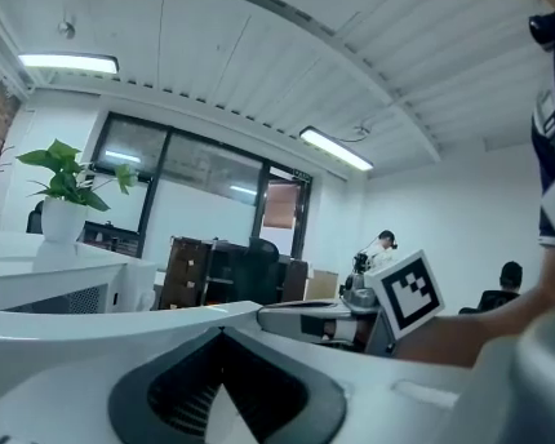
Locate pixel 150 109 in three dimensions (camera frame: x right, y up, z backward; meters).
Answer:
(-1.614, 1.591, -2.087)

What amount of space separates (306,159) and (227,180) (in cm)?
129.7

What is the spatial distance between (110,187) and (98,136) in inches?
30.39

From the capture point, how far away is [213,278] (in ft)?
4.63

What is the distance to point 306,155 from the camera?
10.285ft

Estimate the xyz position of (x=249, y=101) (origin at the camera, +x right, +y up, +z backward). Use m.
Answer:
(-0.291, 1.556, -2.311)

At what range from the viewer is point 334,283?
9.994 ft

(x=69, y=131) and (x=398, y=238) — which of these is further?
(x=398, y=238)

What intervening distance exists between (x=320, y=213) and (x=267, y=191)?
933 mm

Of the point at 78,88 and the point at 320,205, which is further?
the point at 320,205

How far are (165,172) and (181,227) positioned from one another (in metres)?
0.82

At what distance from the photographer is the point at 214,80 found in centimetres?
196.0

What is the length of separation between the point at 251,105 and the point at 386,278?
275.3 centimetres

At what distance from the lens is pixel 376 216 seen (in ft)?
10.52

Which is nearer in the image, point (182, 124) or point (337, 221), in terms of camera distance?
point (182, 124)

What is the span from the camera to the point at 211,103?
2354mm

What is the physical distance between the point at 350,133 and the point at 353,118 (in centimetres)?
32.1

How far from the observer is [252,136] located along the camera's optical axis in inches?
106.09

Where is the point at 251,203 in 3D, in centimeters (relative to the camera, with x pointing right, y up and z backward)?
(-40.1, 29.4, -300.9)

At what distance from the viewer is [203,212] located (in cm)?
261.4

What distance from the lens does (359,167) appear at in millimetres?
2696
